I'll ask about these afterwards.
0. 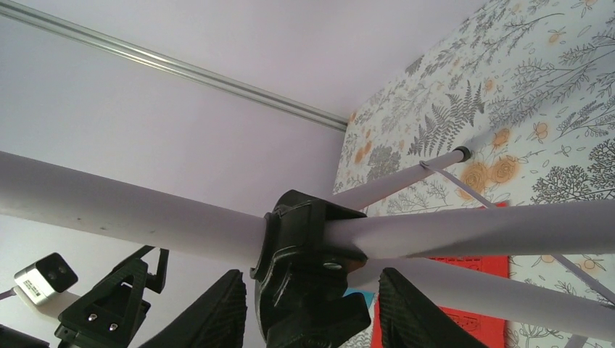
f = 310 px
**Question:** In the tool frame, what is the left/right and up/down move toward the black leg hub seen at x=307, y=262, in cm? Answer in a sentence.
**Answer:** Jog 0.2 cm left and 0.5 cm up.

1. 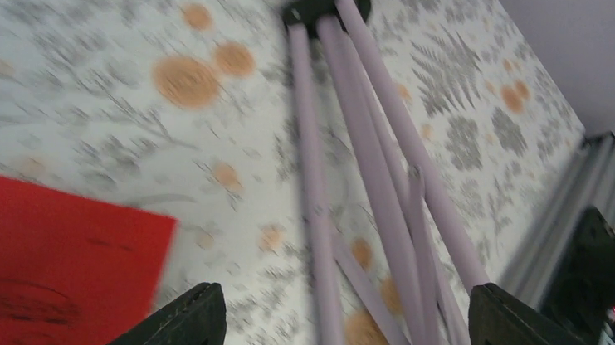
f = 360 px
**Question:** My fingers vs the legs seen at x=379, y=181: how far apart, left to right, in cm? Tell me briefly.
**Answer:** Approximately 2.0 cm right.

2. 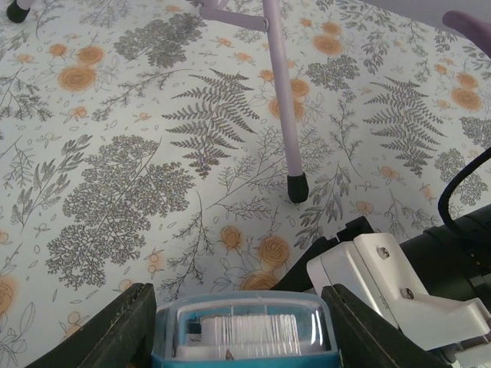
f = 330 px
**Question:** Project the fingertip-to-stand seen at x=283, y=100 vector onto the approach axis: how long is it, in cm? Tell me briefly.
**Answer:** About 21.5 cm.

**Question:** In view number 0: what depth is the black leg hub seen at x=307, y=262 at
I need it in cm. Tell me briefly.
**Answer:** Roughly 9.8 cm.

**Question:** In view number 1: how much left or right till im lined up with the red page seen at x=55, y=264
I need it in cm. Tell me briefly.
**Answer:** Around 13.1 cm left.

